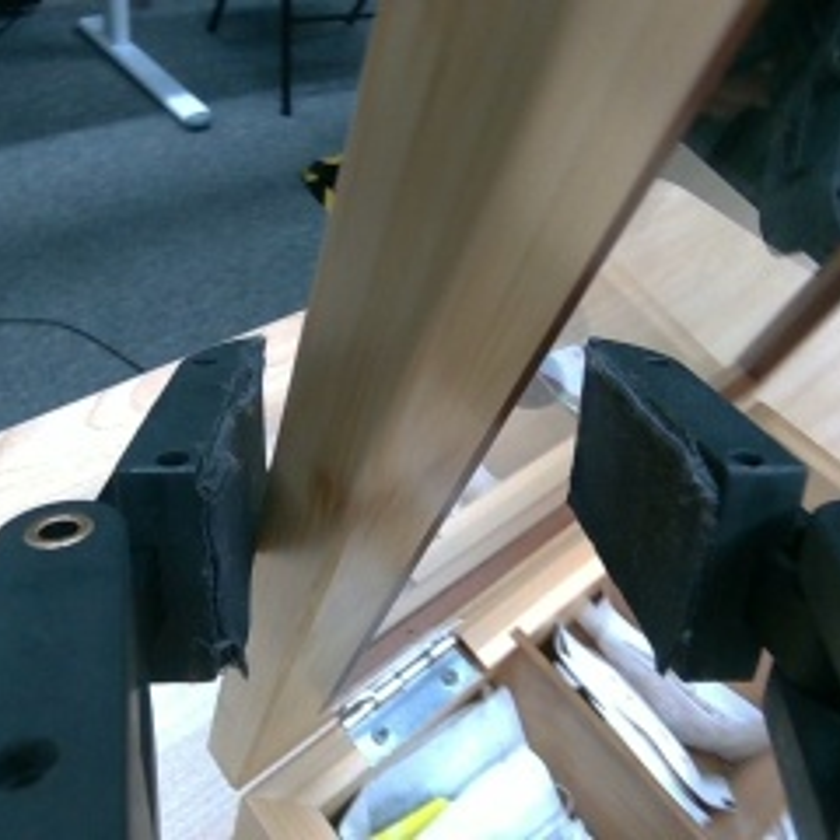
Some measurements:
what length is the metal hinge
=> 3.6 cm
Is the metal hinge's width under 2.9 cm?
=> Yes
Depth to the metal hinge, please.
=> 18.2 cm
